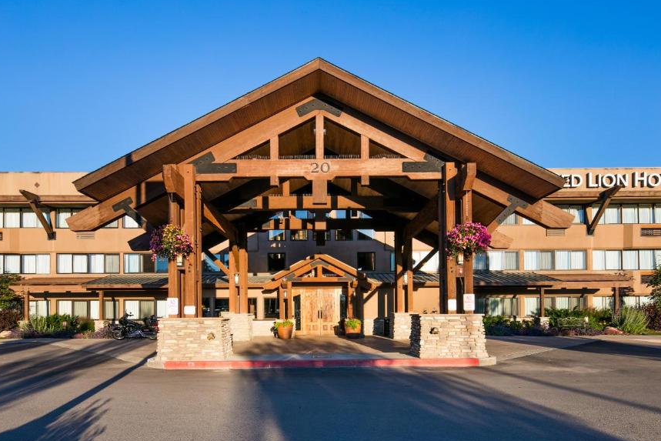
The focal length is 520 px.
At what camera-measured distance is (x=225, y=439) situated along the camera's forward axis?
7.04 m

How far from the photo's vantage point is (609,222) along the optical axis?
98.8ft

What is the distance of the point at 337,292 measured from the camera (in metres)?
24.9

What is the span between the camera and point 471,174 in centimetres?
1435

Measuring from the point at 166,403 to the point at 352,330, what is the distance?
13.4m

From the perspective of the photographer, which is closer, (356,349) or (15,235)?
(356,349)

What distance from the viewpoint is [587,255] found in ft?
97.7

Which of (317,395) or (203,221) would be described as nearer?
(317,395)

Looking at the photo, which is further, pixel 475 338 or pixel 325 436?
pixel 475 338

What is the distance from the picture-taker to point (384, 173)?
14954 millimetres

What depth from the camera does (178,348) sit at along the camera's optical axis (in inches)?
547

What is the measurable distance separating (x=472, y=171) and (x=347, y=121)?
392cm

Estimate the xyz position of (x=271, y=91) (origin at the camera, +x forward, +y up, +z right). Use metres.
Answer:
(14.62, 3.56, -1.65)

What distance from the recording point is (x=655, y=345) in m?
19.6

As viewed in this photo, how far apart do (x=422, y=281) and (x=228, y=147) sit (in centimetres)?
1326

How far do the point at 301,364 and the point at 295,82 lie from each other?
25.5 ft

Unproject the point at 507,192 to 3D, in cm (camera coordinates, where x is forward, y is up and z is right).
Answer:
(1564, 82, 523)

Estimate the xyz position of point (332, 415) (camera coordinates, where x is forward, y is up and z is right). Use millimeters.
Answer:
(8368, -3130, 23)

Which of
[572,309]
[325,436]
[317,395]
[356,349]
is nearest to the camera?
[325,436]

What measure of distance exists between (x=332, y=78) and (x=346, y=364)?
26.0 feet

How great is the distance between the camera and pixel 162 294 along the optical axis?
2763cm

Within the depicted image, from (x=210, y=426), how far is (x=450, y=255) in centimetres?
894

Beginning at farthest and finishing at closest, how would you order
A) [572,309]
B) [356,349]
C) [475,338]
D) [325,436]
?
[572,309] > [356,349] > [475,338] > [325,436]
